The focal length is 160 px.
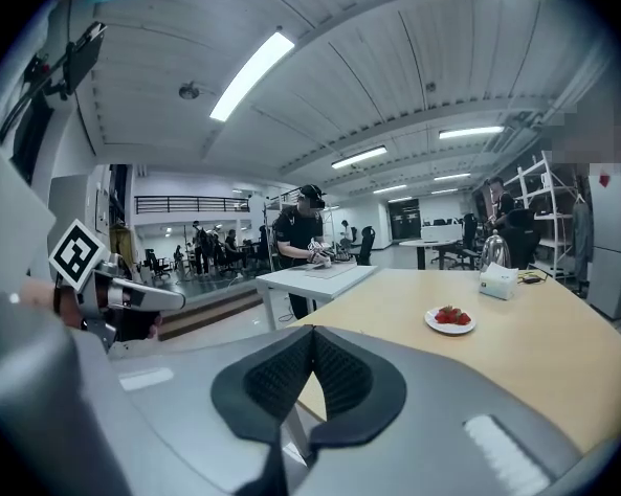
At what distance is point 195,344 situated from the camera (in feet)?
4.632

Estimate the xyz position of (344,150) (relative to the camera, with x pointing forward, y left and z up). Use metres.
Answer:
(2.867, -0.664, 1.976)

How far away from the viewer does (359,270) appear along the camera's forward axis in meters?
1.087

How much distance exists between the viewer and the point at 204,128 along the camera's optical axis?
1.816 meters

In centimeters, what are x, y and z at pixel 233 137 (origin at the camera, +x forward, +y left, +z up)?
(221.8, 131.1, 185.8)

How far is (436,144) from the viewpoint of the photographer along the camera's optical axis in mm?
2660

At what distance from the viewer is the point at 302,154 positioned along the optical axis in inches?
125.74

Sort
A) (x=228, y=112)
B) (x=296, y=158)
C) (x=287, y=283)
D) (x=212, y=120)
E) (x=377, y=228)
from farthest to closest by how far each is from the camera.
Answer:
(x=377, y=228)
(x=296, y=158)
(x=212, y=120)
(x=228, y=112)
(x=287, y=283)

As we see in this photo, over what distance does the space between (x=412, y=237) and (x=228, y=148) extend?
215.58 inches

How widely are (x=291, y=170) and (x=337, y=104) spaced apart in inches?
79.38

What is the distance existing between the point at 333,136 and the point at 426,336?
10.735ft

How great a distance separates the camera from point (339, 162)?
301.6 centimetres

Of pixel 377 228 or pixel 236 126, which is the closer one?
pixel 236 126

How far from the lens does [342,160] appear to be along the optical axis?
9.700 feet

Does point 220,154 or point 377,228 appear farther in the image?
point 377,228

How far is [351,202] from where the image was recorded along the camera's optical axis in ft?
16.551

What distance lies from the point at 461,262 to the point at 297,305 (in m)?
3.808

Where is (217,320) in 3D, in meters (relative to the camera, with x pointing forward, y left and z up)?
(1.999, 1.356, -1.049)

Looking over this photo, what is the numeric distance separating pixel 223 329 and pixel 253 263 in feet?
7.944

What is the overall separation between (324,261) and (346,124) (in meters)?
2.460

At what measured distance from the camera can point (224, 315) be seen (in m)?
2.091

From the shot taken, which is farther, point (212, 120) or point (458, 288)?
point (212, 120)

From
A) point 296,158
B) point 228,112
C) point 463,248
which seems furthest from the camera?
point 296,158
